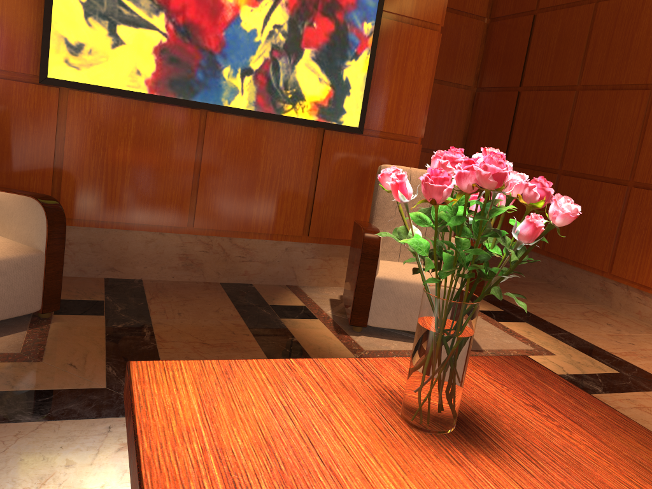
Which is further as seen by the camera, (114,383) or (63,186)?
(63,186)

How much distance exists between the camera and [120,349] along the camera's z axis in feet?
8.42

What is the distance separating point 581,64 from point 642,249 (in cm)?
187

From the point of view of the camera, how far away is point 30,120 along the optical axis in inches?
126

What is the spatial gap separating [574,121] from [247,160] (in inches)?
131

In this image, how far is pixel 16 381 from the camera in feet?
7.08

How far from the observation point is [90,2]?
3.12 m

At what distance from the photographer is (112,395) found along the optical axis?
216 cm

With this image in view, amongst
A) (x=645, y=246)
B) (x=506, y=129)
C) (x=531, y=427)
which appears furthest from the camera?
(x=506, y=129)

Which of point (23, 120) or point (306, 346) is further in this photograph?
point (23, 120)

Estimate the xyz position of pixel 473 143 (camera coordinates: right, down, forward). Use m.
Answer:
(1.76, -0.93, 6.72)

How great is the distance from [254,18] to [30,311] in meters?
2.08

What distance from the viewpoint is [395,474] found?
1.00 meters

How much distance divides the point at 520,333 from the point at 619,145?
7.11 feet

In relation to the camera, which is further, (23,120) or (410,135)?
(410,135)

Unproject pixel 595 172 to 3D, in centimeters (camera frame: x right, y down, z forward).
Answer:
(241, -45, 505)

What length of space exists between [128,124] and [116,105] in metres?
0.13

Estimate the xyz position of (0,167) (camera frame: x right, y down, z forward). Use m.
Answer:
(-1.84, -0.31, 3.18)

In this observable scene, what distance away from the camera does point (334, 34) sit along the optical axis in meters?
3.66

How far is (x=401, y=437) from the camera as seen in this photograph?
1137mm

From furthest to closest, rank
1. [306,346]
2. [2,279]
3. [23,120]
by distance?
[23,120] → [306,346] → [2,279]

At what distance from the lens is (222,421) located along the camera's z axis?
3.58 feet

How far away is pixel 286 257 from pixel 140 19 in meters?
1.78
